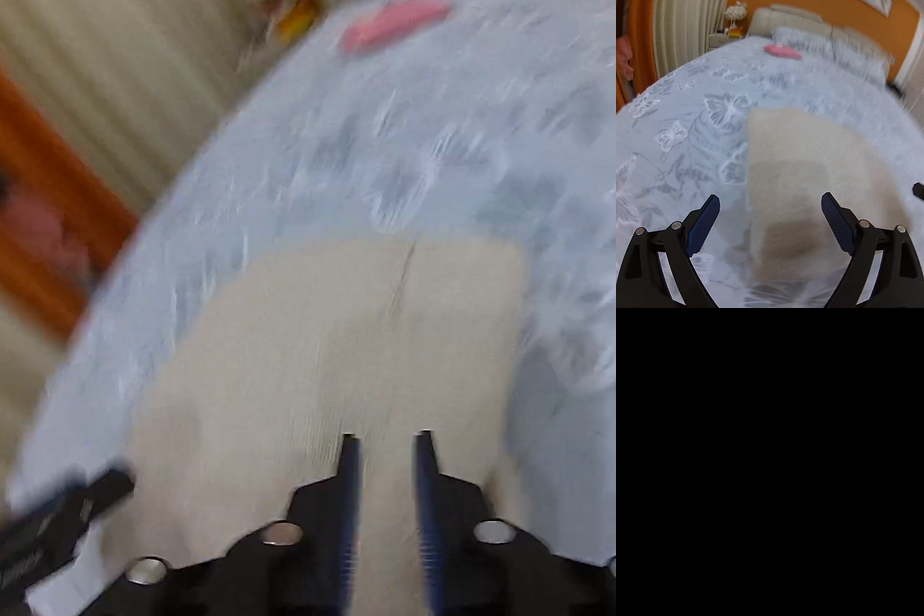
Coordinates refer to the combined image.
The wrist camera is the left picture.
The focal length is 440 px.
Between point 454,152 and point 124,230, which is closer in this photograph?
point 454,152

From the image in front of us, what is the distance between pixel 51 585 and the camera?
1.124 ft

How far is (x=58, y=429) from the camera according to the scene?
0.519 metres

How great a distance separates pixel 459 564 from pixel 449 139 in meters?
0.416

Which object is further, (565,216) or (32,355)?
(32,355)

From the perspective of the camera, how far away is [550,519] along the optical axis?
0.161 m

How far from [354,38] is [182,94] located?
999mm

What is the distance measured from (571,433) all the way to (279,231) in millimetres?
354

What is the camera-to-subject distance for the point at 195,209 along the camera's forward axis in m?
0.672

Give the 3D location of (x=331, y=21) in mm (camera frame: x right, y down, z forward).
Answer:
(35, -1013, 1334)

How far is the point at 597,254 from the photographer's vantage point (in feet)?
0.756

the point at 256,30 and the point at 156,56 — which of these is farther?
the point at 256,30

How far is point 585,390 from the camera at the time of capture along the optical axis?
0.189 m

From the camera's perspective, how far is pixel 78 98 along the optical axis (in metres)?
1.215

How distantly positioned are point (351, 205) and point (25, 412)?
1.128m

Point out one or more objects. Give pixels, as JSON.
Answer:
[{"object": "garment", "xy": [328, 346]}]

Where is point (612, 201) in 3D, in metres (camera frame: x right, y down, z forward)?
(0.205, -0.079, 0.247)

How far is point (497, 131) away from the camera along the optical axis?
1.215 feet
